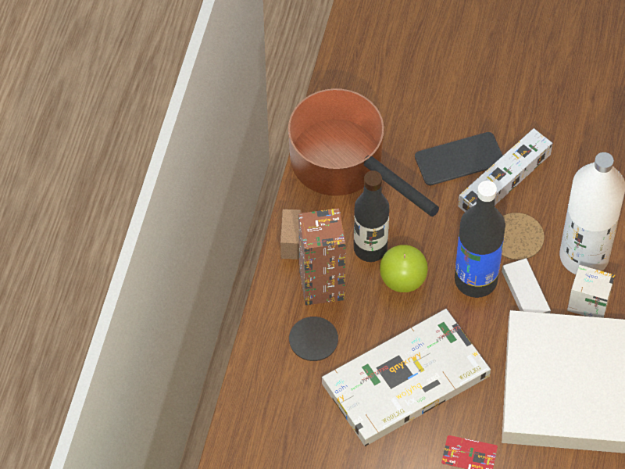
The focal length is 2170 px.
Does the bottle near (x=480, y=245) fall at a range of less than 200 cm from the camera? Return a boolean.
False
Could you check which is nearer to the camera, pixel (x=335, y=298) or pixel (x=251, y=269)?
pixel (x=335, y=298)
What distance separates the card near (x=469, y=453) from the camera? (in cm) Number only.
364
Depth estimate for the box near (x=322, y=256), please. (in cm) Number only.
365
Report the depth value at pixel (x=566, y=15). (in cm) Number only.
410
